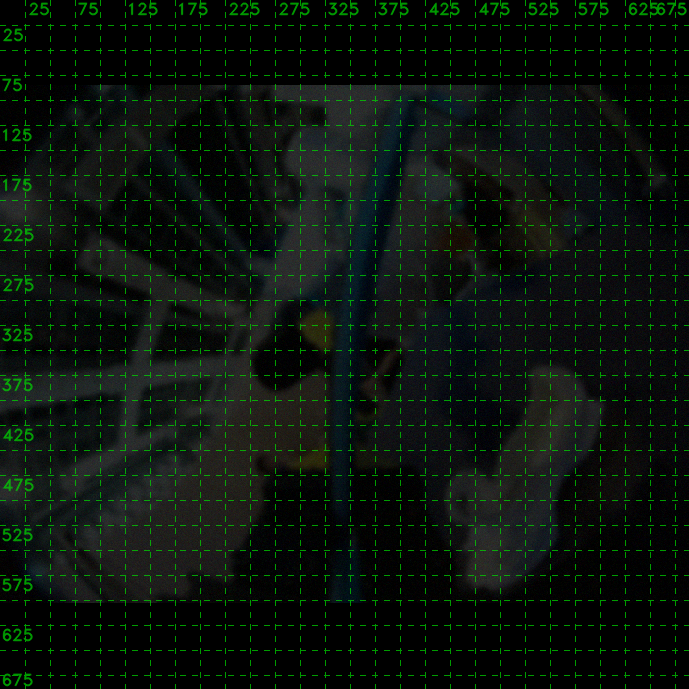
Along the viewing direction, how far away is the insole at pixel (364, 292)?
0.2 ft or so.
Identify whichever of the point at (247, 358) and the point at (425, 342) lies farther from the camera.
The point at (247, 358) is the more distant one.
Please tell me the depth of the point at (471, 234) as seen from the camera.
Close to 5.0 ft.
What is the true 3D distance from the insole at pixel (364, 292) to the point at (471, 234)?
6.5 ft or so.
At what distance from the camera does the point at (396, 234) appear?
The point at (396, 234) sits about 7.0 ft away.
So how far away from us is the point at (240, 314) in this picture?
The point at (240, 314) sits about 20.8 ft away.
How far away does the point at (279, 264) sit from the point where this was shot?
The camera is 5.9 ft from the point at (279, 264).
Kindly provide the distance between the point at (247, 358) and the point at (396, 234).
Straight line: 6.5 ft.
